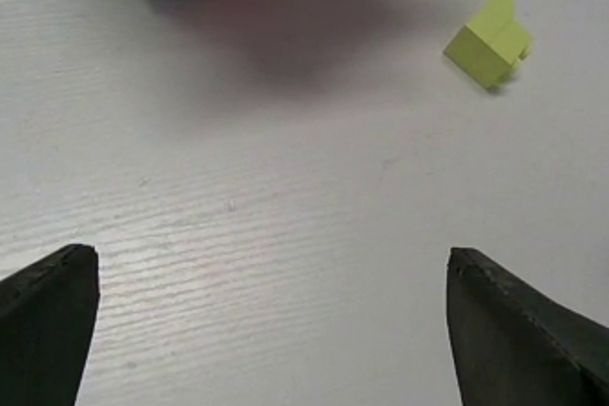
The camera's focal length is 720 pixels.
### With a left-right mirroring error, which side of the gripper would the pale yellow lego located at (493, 42) show up on in the camera image, left or right?
left

### Facing the lens head-on, would the pale yellow lego located at (493, 42) be off to your right or left?
left

